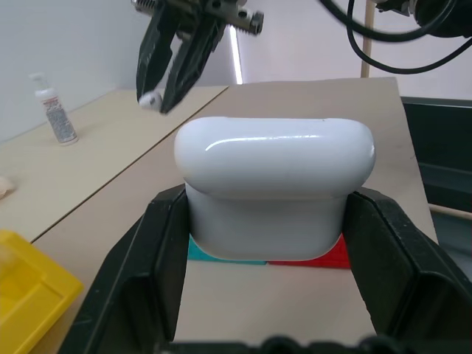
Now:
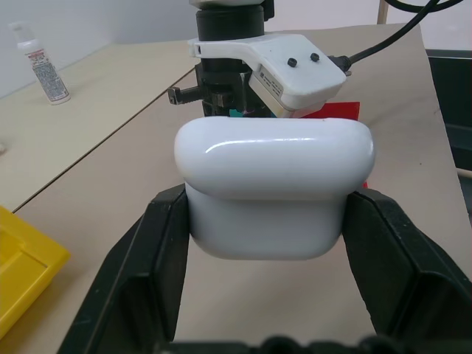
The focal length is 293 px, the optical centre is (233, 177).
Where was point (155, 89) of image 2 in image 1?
[159, 133]
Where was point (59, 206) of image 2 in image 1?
[68, 242]
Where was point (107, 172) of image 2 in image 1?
[114, 211]
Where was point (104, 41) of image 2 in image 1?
[110, 87]
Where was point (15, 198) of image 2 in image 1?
[25, 234]
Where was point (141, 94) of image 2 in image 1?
[146, 138]
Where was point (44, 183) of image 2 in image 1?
[54, 220]
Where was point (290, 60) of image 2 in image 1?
hidden
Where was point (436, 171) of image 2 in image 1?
hidden
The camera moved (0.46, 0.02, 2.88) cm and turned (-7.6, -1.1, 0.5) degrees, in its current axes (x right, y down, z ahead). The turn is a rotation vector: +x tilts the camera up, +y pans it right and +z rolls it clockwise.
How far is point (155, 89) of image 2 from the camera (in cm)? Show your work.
Match in image 1: (159, 133)
Lens distortion: small
With the camera's turn undone = (159, 133) rotated by (7.6, 1.1, -0.5) degrees = (162, 93)
Shift in x = 162 - 155 = 7 px, too small to triangulate
Depth ~ 49.7 cm
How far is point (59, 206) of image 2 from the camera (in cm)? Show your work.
Match in image 1: (68, 242)
Lens distortion: small
With the camera's turn undone = (68, 242) rotated by (7.6, 1.1, -0.5) degrees = (79, 203)
Shift in x = 79 - 59 = 20 px
Pixels from centre = 79 - 233 = -154 px
Depth = (focal length * move right - pixels from centre * move ahead) / shift = (293 * 0.46 - (-154) * 2.88) / 20 = (134.78 - (-443.52)) / 20 = 578.3 / 20 = 28.9 cm
